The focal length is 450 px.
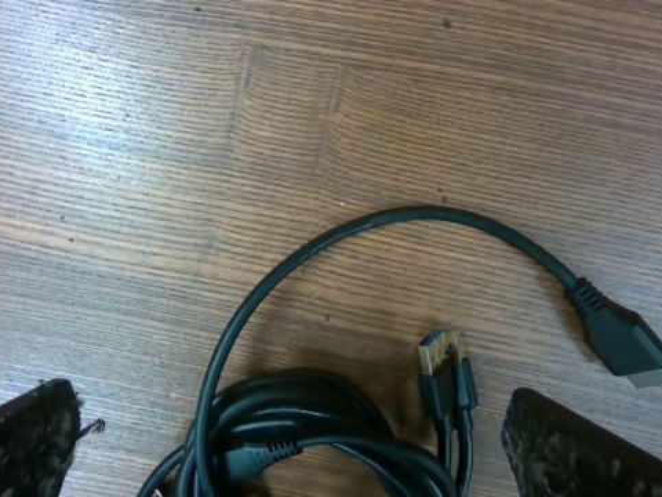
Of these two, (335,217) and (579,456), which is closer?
(579,456)

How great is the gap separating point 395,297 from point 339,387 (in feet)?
0.141

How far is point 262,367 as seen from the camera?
19.0cm

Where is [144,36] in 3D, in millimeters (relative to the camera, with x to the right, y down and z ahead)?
(-73, -82, 168)

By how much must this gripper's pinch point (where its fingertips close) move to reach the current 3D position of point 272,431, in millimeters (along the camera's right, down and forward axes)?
(-14, 36, 75)

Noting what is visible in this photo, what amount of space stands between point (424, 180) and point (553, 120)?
0.177 ft

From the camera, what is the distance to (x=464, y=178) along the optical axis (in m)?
0.181

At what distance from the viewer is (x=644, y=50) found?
0.176m

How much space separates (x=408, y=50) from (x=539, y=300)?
0.371 feet

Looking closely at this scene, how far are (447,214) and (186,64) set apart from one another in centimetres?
11.8

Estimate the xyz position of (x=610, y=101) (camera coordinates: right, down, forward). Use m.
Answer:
(0.107, -0.056, 0.179)

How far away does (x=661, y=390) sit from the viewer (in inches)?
7.79

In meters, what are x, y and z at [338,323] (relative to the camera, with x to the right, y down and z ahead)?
(0.003, 0.032, 0.189)

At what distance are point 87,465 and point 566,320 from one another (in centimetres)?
22.0

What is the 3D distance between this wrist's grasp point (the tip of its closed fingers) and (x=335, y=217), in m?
0.099

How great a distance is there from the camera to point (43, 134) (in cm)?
17.2

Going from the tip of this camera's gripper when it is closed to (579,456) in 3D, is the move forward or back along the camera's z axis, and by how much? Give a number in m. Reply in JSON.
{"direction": "back", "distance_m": 0.019}

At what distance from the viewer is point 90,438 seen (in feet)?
0.633

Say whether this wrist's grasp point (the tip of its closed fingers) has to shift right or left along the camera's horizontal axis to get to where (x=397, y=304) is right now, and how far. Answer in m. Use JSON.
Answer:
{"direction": "right", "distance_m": 0.036}

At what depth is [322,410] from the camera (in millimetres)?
169

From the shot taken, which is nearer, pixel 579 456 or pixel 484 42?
pixel 579 456

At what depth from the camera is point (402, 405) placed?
19.5cm

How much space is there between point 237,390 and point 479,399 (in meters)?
0.103

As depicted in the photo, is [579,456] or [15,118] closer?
[579,456]

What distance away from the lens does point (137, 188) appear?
17.7cm
